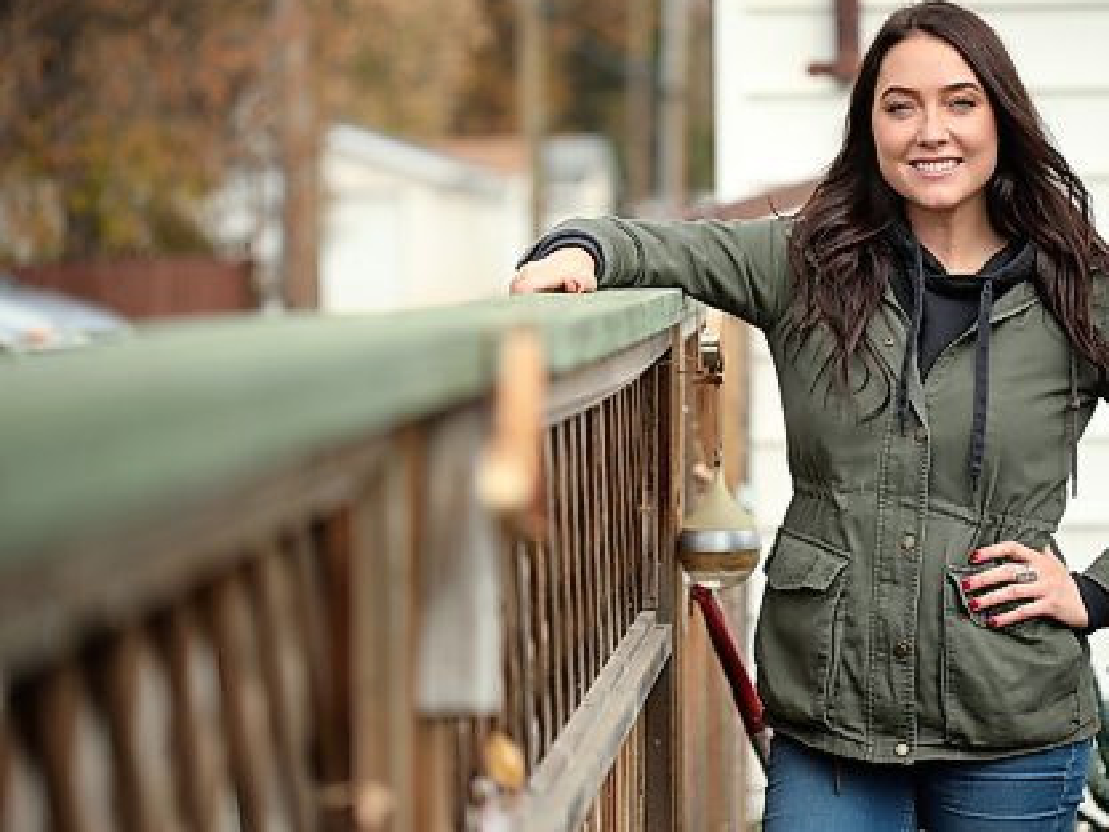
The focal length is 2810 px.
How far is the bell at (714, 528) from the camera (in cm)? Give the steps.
Opposite edges: (720, 468), (720, 588)
True span ≈ 18.1 cm
Apparent span = 588 - 468 = 120 px
Distance = focal length · true span / apparent span = 2810 · 18.1 / 120 = 423.8 cm
